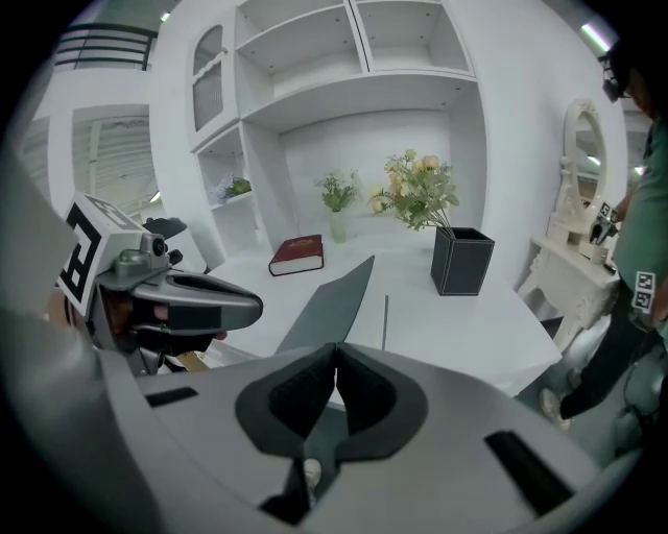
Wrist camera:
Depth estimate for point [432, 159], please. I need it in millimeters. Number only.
284
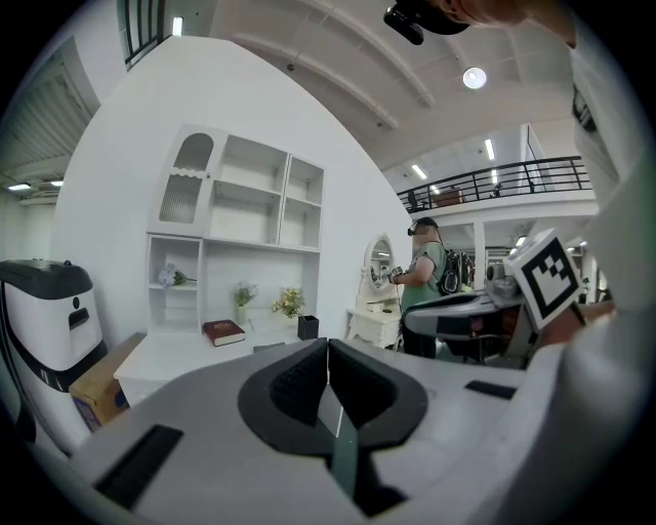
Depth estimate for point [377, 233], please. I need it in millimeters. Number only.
1815
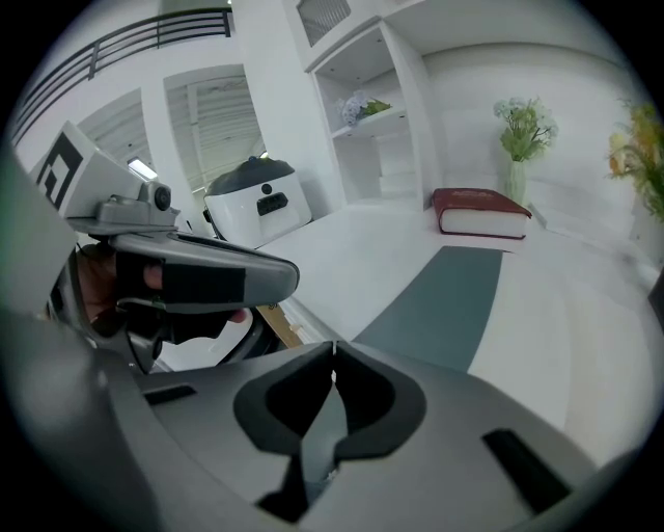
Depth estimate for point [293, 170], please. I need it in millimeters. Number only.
810
